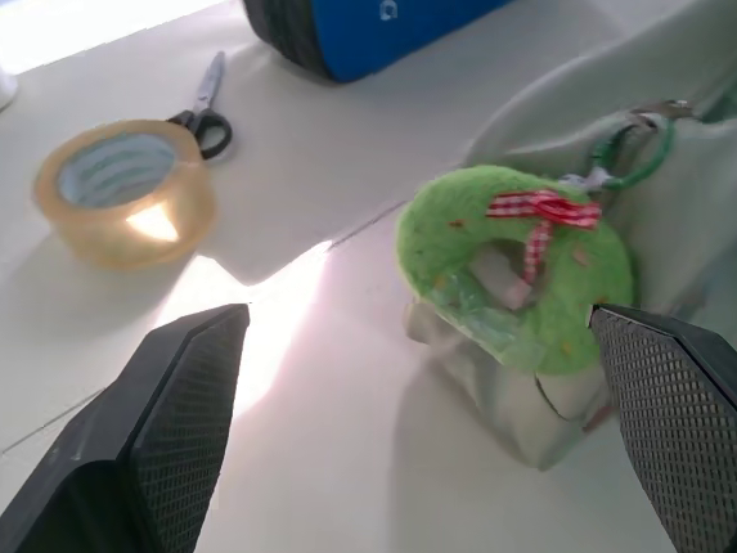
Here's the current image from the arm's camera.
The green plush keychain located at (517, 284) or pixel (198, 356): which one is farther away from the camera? The green plush keychain located at (517, 284).
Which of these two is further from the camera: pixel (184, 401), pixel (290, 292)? Pixel (290, 292).
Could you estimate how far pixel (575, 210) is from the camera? 14.1cm.
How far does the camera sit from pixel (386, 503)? 23.1cm.
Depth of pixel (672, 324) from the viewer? 8.0cm.
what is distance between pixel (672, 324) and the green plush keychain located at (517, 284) 8.1cm.
